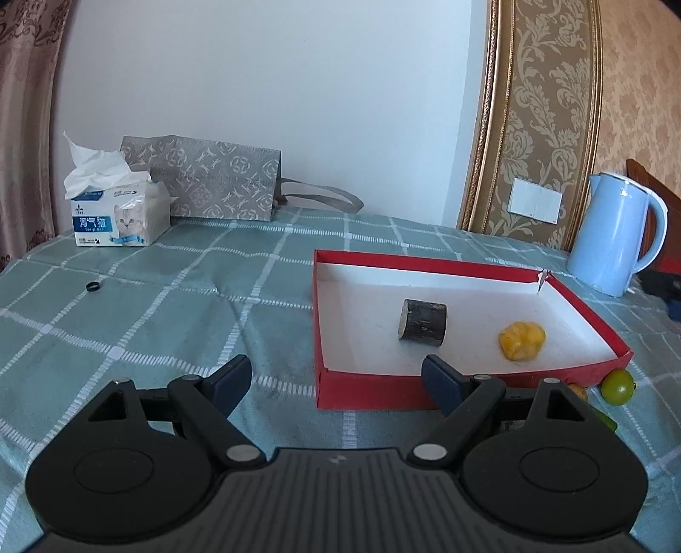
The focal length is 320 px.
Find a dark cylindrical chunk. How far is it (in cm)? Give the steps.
Pixel: (424, 319)
Edges: (419, 341), (426, 301)
Apparent size = √((426 − 419)² + (341 − 301)²) = 41 px
Real size ≈ 3.2 cm
Distance from the camera = focal length × real size ÷ apparent size = 320 × 3.2 ÷ 41 = 25.0 cm
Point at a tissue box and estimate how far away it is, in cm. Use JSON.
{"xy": [131, 214], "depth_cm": 34.1}
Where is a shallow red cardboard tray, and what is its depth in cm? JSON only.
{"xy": [356, 381], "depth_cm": 17.3}
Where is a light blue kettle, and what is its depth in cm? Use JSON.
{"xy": [604, 260], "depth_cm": 45.6}
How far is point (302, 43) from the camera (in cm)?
61.4
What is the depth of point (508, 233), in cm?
73.8
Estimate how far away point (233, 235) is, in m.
0.439
